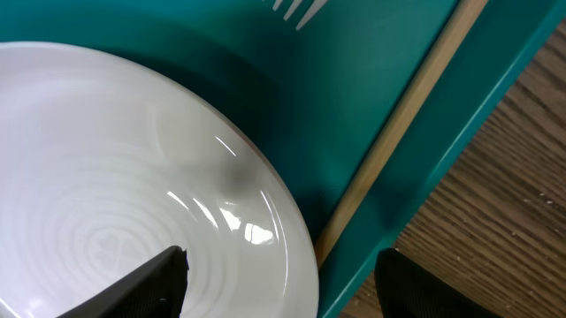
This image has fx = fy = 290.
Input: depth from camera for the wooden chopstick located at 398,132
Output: 10.8 centimetres
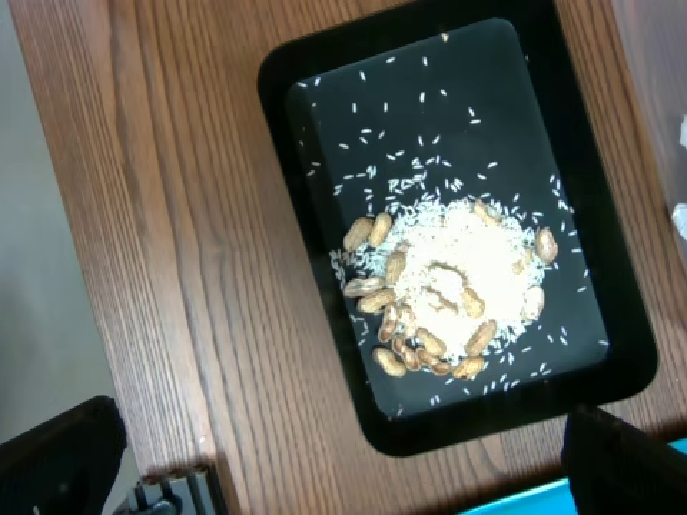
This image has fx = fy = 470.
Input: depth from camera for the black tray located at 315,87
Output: 32.6 centimetres
